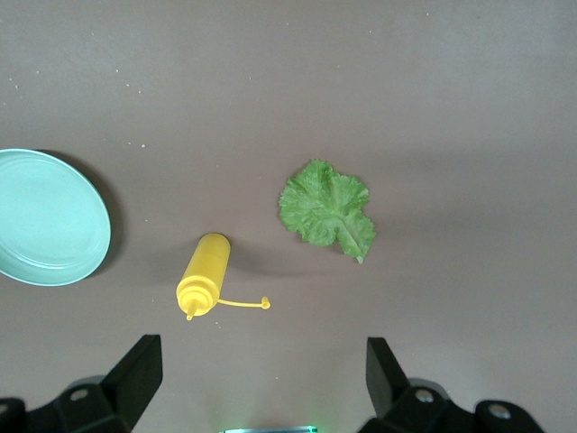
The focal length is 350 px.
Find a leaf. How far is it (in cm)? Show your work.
Position in the image: (321, 202)
Edges: (286, 186), (374, 231)
Size in the image = sqrt((374 - 286)^2 + (231 - 186)^2) = 99 px
Physical size ≈ 14.5 cm
Distance = focal length * physical size / size in the image = 350 * 14.5 / 99 = 51.3 cm
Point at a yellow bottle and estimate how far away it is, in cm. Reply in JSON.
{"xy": [199, 288], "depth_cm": 37.4}
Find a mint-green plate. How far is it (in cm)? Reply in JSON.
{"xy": [55, 221], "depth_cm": 49.4}
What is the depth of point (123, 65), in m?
0.433
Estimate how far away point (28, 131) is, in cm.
45.6
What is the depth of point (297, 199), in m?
0.492
